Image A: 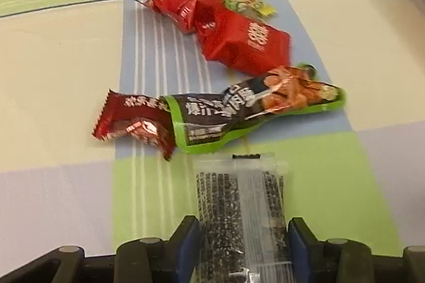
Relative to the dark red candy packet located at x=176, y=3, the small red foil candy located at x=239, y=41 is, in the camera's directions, 0.047 metres right, 0.037 metres down and 0.025 metres back.
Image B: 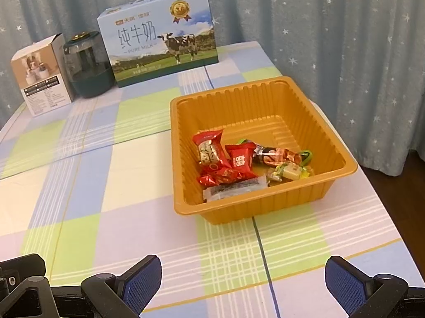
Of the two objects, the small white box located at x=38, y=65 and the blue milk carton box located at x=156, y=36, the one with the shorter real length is the small white box.
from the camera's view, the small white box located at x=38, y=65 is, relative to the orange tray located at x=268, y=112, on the left.
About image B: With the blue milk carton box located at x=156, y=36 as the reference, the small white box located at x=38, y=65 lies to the left in the picture.
